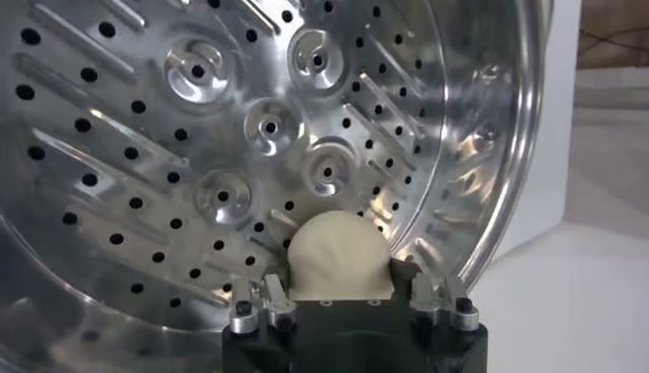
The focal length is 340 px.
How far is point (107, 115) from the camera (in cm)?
17.1
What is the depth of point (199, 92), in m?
0.187
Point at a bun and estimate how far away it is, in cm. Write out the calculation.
Location: (338, 255)
Edges: (288, 255), (389, 255)
Size in the image = 389 - 288 = 101 px
Real size ≈ 7.3 cm
Depth = focal length * real size / size in the image = 340 * 7.3 / 101 = 24.6 cm
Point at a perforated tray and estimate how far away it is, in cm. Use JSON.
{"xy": [204, 152], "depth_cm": 19.7}
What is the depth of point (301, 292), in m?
0.235
